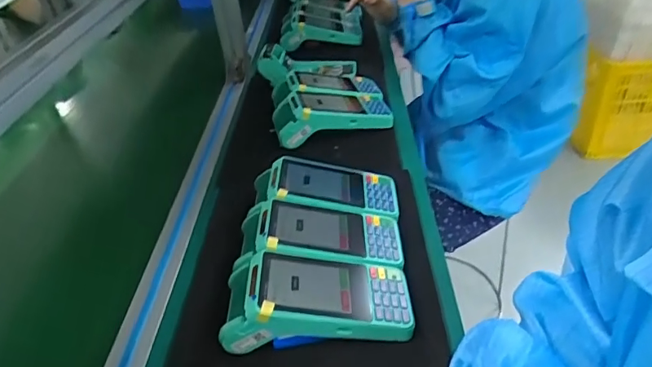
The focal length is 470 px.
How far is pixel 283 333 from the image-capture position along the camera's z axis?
0.408 metres

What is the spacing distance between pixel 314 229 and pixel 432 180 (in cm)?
47.2

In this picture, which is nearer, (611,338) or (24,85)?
(611,338)

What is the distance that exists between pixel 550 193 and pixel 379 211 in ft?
3.926

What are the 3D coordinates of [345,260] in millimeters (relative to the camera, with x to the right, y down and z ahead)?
(19, 75, 460)

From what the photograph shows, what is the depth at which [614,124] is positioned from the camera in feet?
4.568

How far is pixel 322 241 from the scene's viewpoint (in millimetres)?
468

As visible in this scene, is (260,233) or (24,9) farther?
(24,9)

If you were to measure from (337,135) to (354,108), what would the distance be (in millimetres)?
48

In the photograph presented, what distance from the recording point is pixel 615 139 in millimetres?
1413

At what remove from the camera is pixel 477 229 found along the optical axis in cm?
91.2

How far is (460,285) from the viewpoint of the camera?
1320 mm

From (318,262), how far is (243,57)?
1.882 feet

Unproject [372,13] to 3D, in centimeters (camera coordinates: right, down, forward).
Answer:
(7.6, -27.7, 77.2)

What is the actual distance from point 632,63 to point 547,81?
28.35 inches

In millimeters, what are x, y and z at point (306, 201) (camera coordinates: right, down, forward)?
(-22, 20, 516)

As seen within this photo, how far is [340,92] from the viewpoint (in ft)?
2.323

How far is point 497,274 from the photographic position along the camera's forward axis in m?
1.326

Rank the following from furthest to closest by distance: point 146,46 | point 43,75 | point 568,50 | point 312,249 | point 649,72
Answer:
point 649,72
point 146,46
point 43,75
point 568,50
point 312,249

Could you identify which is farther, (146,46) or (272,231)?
(146,46)

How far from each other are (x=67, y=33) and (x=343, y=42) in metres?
0.518

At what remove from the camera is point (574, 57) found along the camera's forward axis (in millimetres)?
718

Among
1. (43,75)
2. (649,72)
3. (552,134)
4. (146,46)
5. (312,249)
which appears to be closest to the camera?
(312,249)
